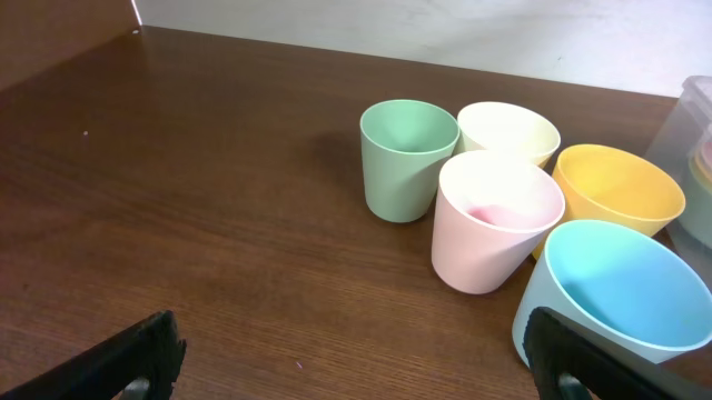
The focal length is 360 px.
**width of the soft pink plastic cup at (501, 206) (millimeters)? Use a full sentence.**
The width of the soft pink plastic cup at (501, 206) is 99 mm.

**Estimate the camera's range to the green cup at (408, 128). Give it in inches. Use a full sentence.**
In camera coordinates, the green cup at (408, 128) has a depth of 12.2 in.

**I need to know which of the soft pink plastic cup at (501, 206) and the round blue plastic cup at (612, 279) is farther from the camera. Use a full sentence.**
Comparing the soft pink plastic cup at (501, 206) with the round blue plastic cup at (612, 279), the object at greater depth is the soft pink plastic cup.

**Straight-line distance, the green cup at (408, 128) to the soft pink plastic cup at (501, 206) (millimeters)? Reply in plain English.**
Straight-line distance, the green cup at (408, 128) to the soft pink plastic cup at (501, 206): 100 mm.

